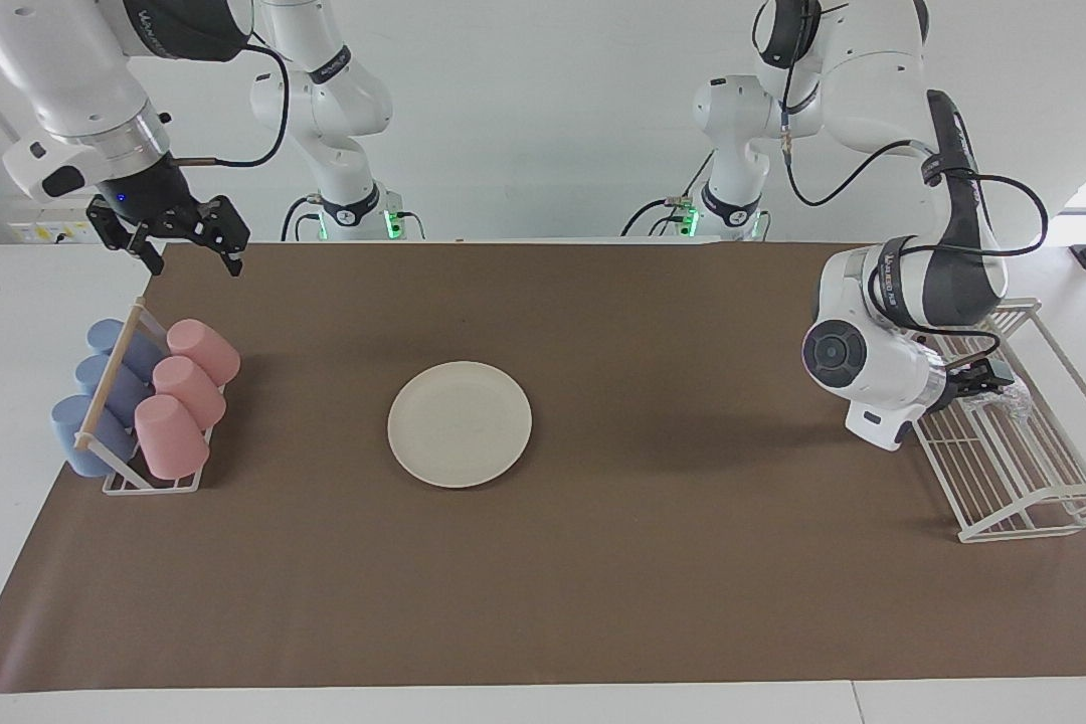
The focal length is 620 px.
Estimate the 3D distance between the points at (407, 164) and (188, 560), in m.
1.29
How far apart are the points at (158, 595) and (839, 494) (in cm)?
98.7
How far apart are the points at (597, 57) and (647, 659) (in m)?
1.40
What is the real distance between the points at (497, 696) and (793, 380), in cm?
68.6
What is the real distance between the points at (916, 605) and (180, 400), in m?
1.05
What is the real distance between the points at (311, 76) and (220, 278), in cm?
41.1
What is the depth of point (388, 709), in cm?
76.5
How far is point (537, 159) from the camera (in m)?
1.84
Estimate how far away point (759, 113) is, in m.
1.12
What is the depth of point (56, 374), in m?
1.03
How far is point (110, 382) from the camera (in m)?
0.84
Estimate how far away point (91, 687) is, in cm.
77.4
